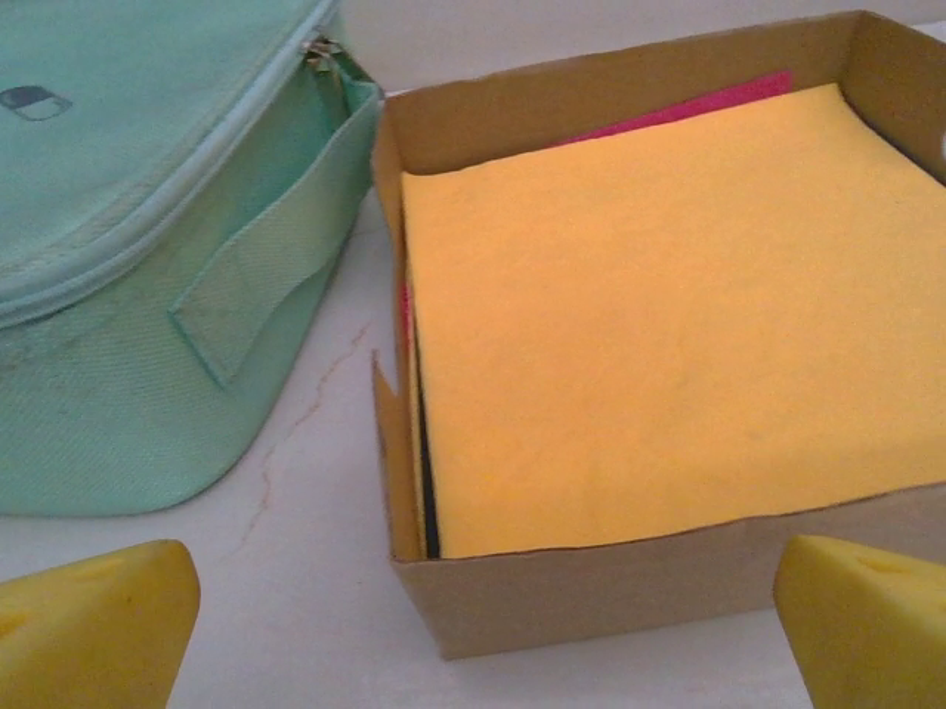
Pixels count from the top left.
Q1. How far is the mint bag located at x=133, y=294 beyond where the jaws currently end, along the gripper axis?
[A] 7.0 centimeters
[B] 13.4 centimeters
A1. [A] 7.0 centimeters

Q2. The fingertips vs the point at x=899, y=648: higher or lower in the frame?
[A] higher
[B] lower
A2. [A] higher

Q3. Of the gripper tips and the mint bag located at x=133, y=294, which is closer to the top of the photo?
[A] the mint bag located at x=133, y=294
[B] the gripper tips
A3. [A] the mint bag located at x=133, y=294

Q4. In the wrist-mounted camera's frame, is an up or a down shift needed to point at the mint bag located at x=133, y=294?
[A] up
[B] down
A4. [A] up

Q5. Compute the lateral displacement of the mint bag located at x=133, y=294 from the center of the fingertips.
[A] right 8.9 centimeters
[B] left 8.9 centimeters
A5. [B] left 8.9 centimeters

